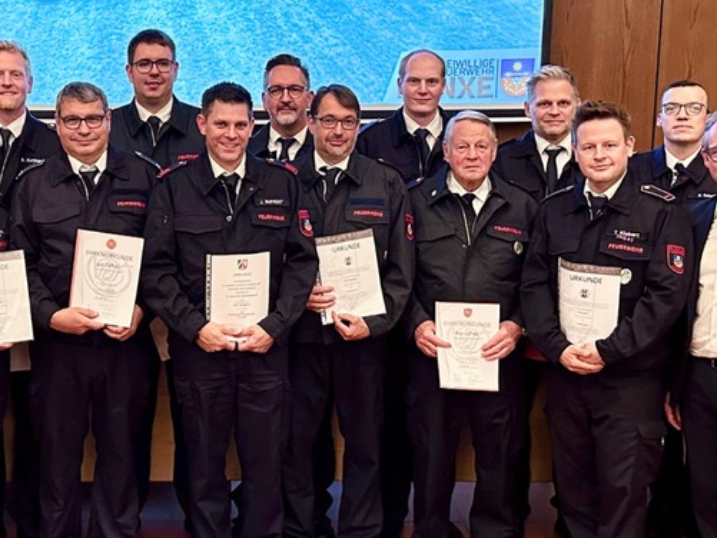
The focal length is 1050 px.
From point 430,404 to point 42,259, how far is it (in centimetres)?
155

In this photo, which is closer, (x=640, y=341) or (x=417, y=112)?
(x=640, y=341)

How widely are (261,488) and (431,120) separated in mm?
1862

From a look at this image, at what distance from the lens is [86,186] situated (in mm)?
3685

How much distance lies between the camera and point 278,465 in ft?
12.8

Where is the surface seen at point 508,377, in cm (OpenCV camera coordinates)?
(55, 40, 404)

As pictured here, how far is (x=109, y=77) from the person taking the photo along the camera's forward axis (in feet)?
20.9

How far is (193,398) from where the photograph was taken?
148 inches

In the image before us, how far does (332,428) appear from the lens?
4467 mm

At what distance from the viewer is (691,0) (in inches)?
265

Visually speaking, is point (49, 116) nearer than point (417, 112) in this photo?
No

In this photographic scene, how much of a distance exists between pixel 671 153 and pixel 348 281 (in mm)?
1599

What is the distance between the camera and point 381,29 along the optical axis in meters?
6.56

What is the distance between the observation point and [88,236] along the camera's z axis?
357 centimetres

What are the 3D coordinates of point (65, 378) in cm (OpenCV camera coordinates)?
(-107, 40, 371)

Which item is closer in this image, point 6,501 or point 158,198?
point 158,198

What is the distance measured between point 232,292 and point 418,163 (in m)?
1.43

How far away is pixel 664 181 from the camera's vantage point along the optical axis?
4.51 m

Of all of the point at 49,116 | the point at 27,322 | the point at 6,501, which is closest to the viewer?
the point at 27,322

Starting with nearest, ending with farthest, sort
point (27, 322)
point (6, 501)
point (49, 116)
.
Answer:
point (27, 322)
point (6, 501)
point (49, 116)

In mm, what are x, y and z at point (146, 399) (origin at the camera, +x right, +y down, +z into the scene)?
(-803, 494, 3892)

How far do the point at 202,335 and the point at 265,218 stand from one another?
18.8 inches

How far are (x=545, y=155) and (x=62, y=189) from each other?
206 centimetres
